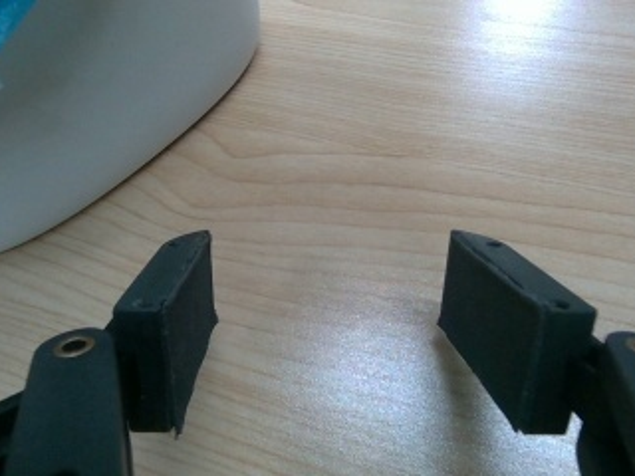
Prompt: Is it the case that the surface at (387, 161) is closer to the camera than the surface at (72, 143)?
Response: no

Prompt: Say how far the surface at (516, 52) is from the surface at (387, 161). [metres]
Response: 0.078

Prompt: How far would I have to move to get from the surface at (266, 112) to the surface at (72, 143) in a straight line in metres?
Response: 0.073

Prompt: Determine whether the surface at (516, 52) is located at a distance greater than 0.4 m from the camera.
Response: no

Prompt: Determine the distance from the surface at (338, 413) to the surface at (530, 135). [metres]
Response: 0.113

